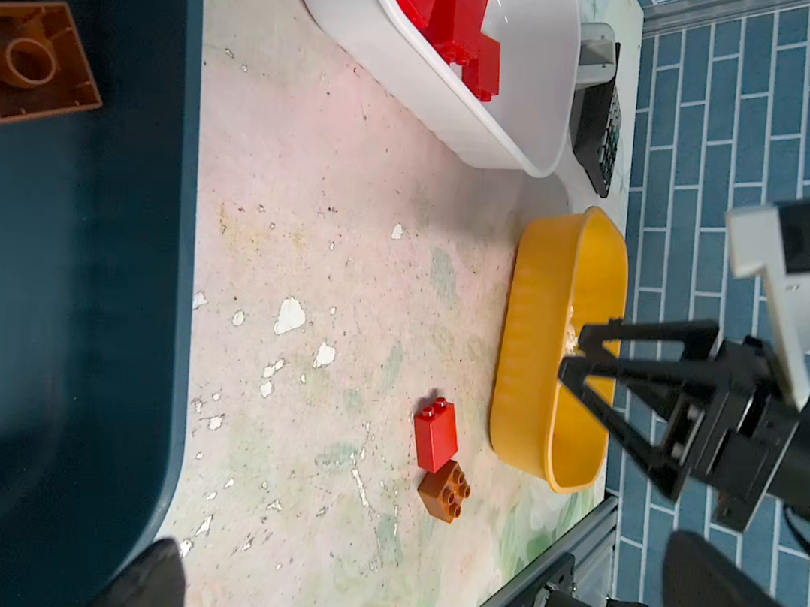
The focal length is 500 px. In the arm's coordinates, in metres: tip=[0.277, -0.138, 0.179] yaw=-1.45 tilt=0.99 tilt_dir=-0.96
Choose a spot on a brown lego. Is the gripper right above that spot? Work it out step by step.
Brown lego: pixel (13, 43)
Spot straight below the gripper: (76, 397)
Offset right in the image: about -0.018 m
Offset up in the image: about 0.112 m
Image right, in the arm's axes = (cos(yaw), sin(yaw)) = (cos(-1.45), sin(-1.45)) = (0.121, -0.993)
Image up, in the arm's axes = (-sin(yaw), cos(yaw)) = (0.993, 0.121)
Move = offset right * image right + offset up * image up = -0.018 * (0.121, -0.993) + 0.112 * (0.993, 0.121) = (0.109, 0.031) m
Target = tip + move = (0.277, -0.138) + (0.109, 0.031) = (0.386, -0.107) m
Length of the move = sqrt(0.109^2 + 0.031^2) = 0.113 m
Lined up (within 0.02 m)? 0.113 >= 0.02, so no
